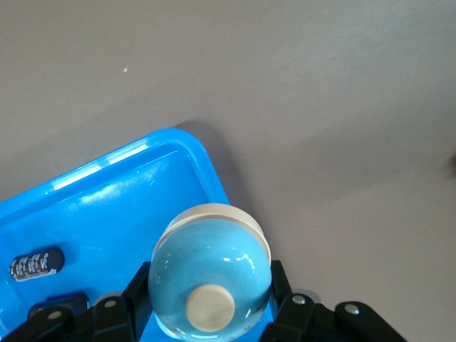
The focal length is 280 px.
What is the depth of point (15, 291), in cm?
34.2
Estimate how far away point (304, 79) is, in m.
0.26
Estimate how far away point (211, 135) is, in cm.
27.8
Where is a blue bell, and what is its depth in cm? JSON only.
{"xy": [211, 278], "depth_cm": 11.4}
